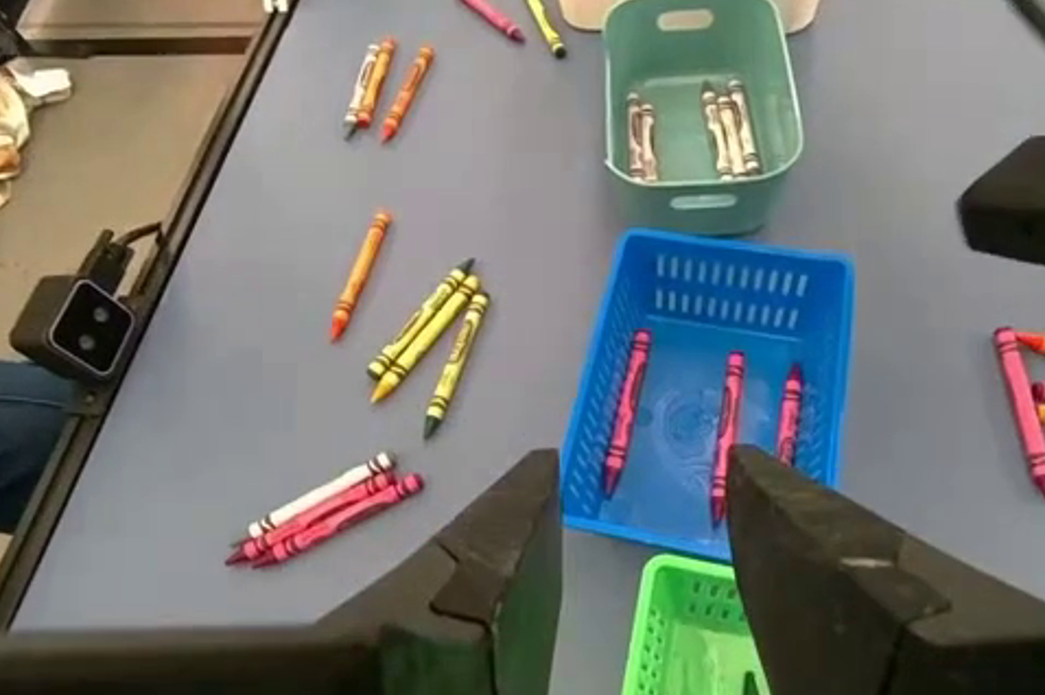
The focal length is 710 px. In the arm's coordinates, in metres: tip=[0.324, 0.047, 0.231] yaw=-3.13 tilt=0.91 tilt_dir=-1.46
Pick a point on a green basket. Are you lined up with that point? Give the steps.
Green basket: at (691, 658)
Going straight down, the gripper lands at: (660, 683)
Gap right in the picture ≈ 0.014 m
Gap up in the picture ≈ 0.012 m
Picture right, in the arm's axes = (cos(yaw), sin(yaw)) = (cos(-3.13), sin(-3.13)) = (-1.000, -0.012)
Picture up, in the arm's axes = (-sin(yaw), cos(yaw)) = (0.012, -1.000)
Move = gap right × picture right + gap up × picture up = 0.014 × (-1.000, -0.012) + 0.012 × (0.012, -1.000) = (-0.014, -0.012) m
New position = tip + move = (0.324, 0.047) + (-0.014, -0.012) = (0.310, 0.035) m
Distance to move = √((-0.014)² + (-0.012)²) = 0.018 m
Lined up (within 0.02 m)? 0.018 < 0.02, so yes
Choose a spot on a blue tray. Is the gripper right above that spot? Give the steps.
Blue tray: at (724, 296)
Going straight down, the gripper lands at: (660, 683)
Gap right in the picture ≈ 0.044 m
Gap up in the picture ≈ 0.182 m
Picture right, in the arm's axes = (cos(yaw), sin(yaw)) = (cos(-3.13), sin(-3.13)) = (-1.000, -0.012)
Picture up, in the arm's axes = (-sin(yaw), cos(yaw)) = (0.012, -1.000)
Move = gap right × picture right + gap up × picture up = 0.044 × (-1.000, -0.012) + 0.182 × (0.012, -1.000) = (-0.042, -0.183) m
New position = tip + move = (0.324, 0.047) + (-0.042, -0.183) = (0.282, -0.136) m
Distance to move = √((-0.042)² + (-0.183)²) = 0.188 m
Lined up (within 0.02 m)? 0.188 ≥ 0.02, so no
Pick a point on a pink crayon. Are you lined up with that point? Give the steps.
Pink crayon: at (1006, 342)
Going straight down, the gripper lands at: (660, 683)
Gap right in the picture ≈ 0.184 m
Gap up in the picture ≈ 0.156 m
Picture right, in the arm's axes = (cos(yaw), sin(yaw)) = (cos(-3.13), sin(-3.13)) = (-1.000, -0.012)
Picture up, in the arm's axes = (-sin(yaw), cos(yaw)) = (0.012, -1.000)
Move = gap right × picture right + gap up × picture up = 0.184 × (-1.000, -0.012) + 0.156 × (0.012, -1.000) = (-0.182, -0.158) m
New position = tip + move = (0.324, 0.047) + (-0.182, -0.158) = (0.142, -0.111) m
Distance to move = √((-0.182)² + (-0.158)²) = 0.241 m
Lined up (within 0.02 m)? 0.241 ≥ 0.02, so no
